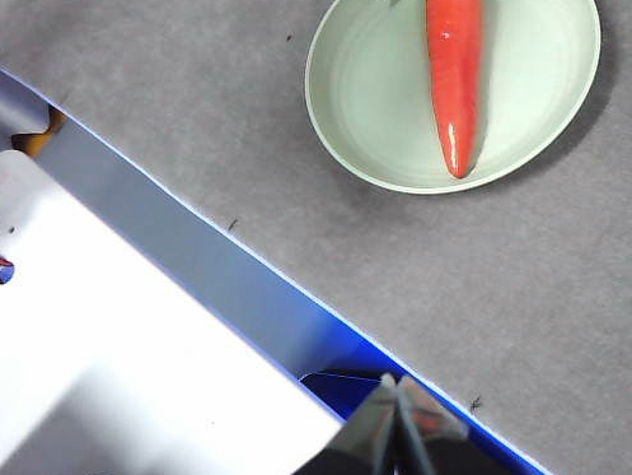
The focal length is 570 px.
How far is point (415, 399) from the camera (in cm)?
12.0
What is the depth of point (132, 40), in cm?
49.4
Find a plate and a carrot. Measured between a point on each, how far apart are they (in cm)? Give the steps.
Plate: pixel (366, 66), depth ≈ 42.5 cm
Carrot: pixel (452, 0), depth ≈ 37.5 cm
Difference in the image plane ≈ 6.3 cm
Depth difference = 42.5 - 37.5 = 5.0 cm
Total distance = √(difference in the image plane² + depth difference²) = √(6.3² + 5.0²) = 8.0 cm
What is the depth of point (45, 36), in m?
0.52
